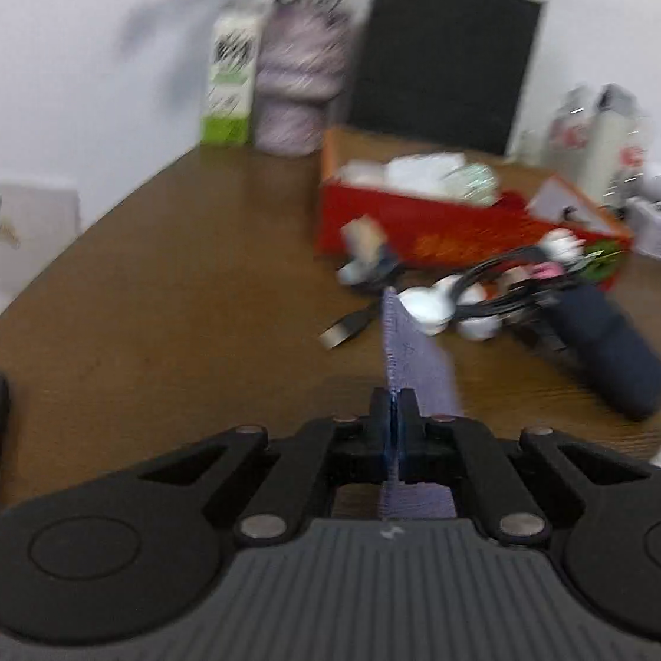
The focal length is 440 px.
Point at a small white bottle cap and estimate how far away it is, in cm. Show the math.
Position in the image: (426, 305)
Opposite edges: (413, 287), (446, 327)
Apparent size = sqrt((446 - 413)^2 + (327 - 287)^2) = 52 px
True size: about 4.0 cm
Depth = focal length * true size / apparent size = 440 * 4.0 / 52 = 33.8 cm
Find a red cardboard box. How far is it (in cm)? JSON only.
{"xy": [432, 233], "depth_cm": 38.3}
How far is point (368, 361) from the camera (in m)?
0.28
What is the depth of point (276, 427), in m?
0.22
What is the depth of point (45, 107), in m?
0.64
